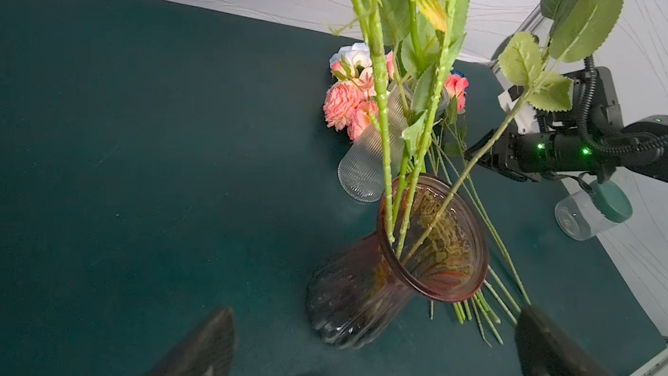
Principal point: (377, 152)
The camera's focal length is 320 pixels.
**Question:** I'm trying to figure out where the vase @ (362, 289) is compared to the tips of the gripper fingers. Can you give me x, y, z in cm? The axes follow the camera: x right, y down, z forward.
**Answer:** (-1.2, 7.0, 19.4)

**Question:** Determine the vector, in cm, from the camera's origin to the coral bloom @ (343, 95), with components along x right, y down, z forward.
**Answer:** (-4.9, -7.7, 49.8)

